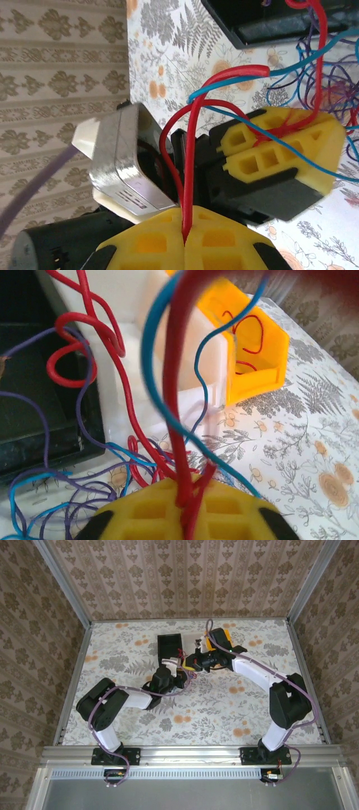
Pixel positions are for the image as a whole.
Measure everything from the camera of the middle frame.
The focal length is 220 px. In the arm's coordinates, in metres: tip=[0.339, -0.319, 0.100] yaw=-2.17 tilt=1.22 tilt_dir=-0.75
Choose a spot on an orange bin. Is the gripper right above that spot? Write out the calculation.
Orange bin: at (263, 371)
Where the gripper would land: (139, 529)
Offset right in the picture ≈ 0.115 m
Offset up in the picture ≈ 0.166 m
Picture right, in the arm's axes = (cos(yaw), sin(yaw)) = (cos(-2.17), sin(-2.17)) = (-0.564, -0.826)
Picture up, in the arm's axes = (-sin(yaw), cos(yaw)) = (0.826, -0.564)
Move = offset right × picture right + offset up × picture up = 0.115 × (-0.564, -0.826) + 0.166 × (0.826, -0.564) = (0.072, -0.189) m
Goal = tip + move = (0.339, -0.319) + (0.072, -0.189) = (0.411, -0.508) m
Length of the move = √(0.072² + (-0.189)²) = 0.202 m
Lined up (within 0.02 m)? 0.202 ≥ 0.02, so no
